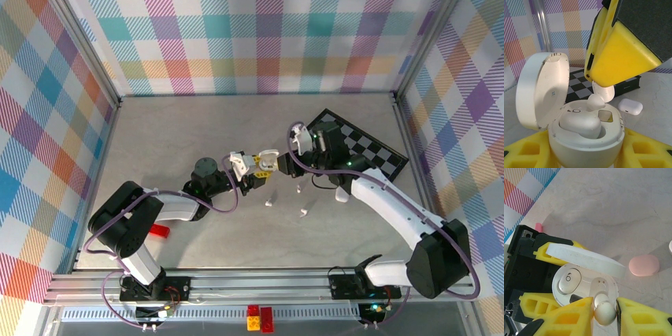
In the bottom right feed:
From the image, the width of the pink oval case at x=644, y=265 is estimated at 4 centimetres.
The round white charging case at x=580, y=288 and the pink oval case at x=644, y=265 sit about 19 centimetres from each other.
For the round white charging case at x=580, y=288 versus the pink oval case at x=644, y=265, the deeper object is the pink oval case.
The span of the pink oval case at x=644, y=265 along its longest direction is 6 centimetres.
